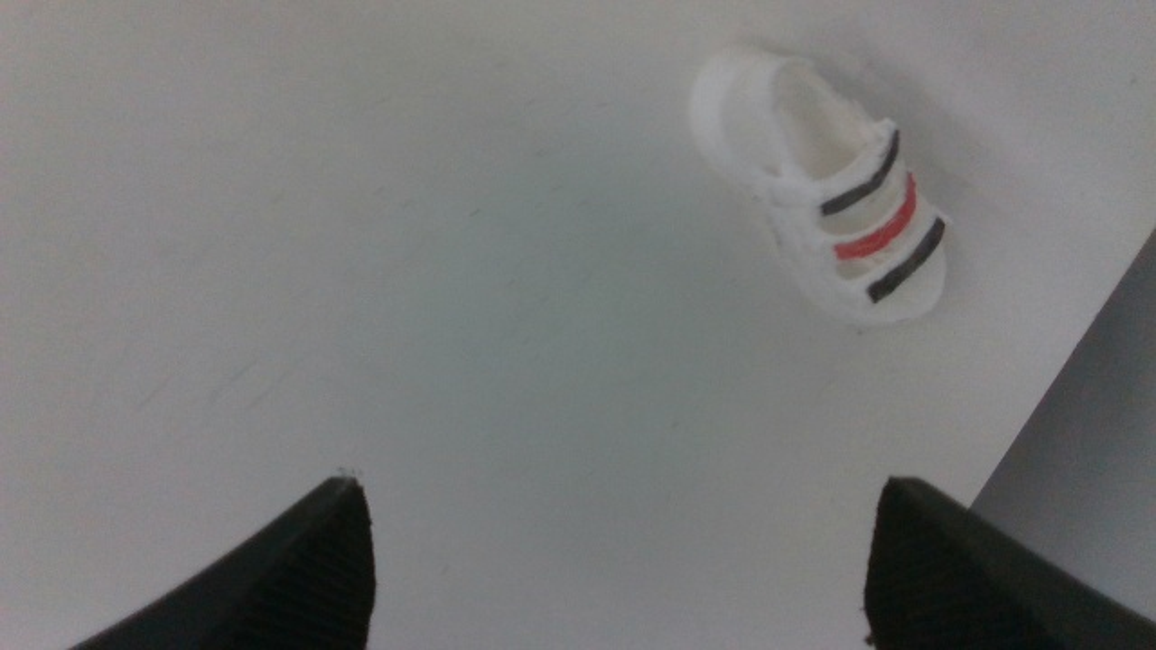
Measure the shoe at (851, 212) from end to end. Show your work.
Physical span: about 12.9 cm
Edges: (732, 49), (925, 313)
Apparent span = sqrt((925 - 732)^2 + (313 - 49)^2) = 327 px
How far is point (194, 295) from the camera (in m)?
0.288
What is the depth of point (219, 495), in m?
0.294
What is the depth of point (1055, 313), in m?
0.356
